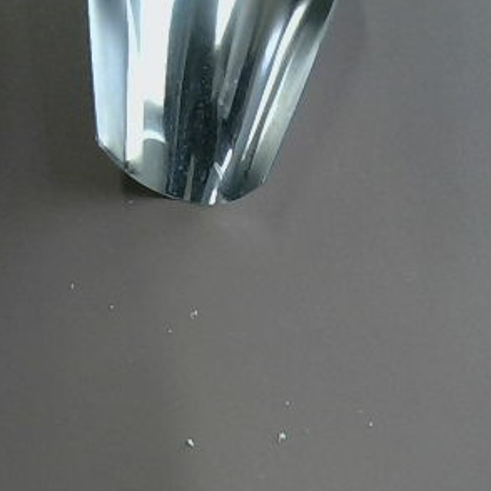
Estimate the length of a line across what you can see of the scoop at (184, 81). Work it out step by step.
Physical span ~ 8.1 cm
Opposite edges: (92, 81), (306, 81)
Span in the image = 306 - 92 = 214 px
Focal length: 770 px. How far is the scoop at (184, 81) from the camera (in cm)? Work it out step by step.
Distance from the camera = focal length * physical span / span in the image = 770 * 8.1 / 214 = 29.1 cm
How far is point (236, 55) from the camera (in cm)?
29.4
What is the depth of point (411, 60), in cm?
31.4
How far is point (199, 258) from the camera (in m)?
0.325
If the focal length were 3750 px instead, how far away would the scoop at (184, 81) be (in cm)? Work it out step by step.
Distance from the camera = focal length * physical span / span in the image = 3750 * 8.1 / 214 = 141.9 cm
